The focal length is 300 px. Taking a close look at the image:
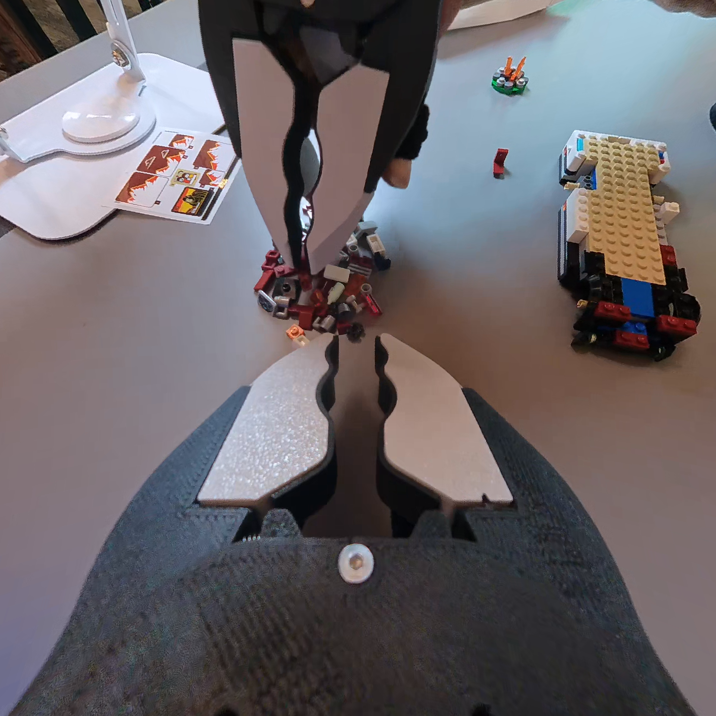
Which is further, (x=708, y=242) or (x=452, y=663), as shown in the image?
(x=708, y=242)

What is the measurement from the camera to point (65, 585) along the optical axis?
133 mm

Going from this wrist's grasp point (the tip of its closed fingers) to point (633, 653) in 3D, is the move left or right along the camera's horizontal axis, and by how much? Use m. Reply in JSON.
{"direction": "right", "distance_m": 0.041}

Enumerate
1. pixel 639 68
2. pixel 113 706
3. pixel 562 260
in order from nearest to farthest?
pixel 113 706, pixel 562 260, pixel 639 68

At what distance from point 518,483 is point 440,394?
32 millimetres

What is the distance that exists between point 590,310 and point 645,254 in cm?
5.6

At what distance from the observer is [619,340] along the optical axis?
165 mm

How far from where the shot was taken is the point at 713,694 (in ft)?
0.38

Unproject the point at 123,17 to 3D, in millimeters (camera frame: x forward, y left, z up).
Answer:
(249, 194, 282)

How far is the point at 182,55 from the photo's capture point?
322 millimetres

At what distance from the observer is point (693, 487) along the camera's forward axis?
0.482ft

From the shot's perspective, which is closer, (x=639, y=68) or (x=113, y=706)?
(x=113, y=706)

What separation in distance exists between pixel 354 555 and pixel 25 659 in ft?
0.58

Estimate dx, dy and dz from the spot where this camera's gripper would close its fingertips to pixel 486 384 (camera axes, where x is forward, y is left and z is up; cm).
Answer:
(2.6, -7.3, -2.4)

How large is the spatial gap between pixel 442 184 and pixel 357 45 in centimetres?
14.4

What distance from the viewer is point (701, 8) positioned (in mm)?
176

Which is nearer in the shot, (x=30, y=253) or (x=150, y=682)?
(x=150, y=682)

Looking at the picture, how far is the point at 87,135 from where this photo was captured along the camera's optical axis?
0.25 meters

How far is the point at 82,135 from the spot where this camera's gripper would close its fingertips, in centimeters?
30.1

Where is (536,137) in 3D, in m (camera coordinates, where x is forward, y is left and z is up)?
(0.259, -0.154, 0.190)

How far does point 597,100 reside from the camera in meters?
0.28

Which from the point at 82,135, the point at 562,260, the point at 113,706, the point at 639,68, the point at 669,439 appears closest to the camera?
the point at 113,706

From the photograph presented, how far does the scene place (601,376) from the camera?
0.561 feet

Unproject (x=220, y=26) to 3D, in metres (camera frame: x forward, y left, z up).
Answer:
(0.116, 0.053, 0.128)

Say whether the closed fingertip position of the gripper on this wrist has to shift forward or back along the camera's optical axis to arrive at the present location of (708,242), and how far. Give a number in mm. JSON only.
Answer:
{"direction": "forward", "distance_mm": 64}

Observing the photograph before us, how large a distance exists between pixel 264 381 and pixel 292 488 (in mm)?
41

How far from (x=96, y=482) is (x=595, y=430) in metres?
0.26
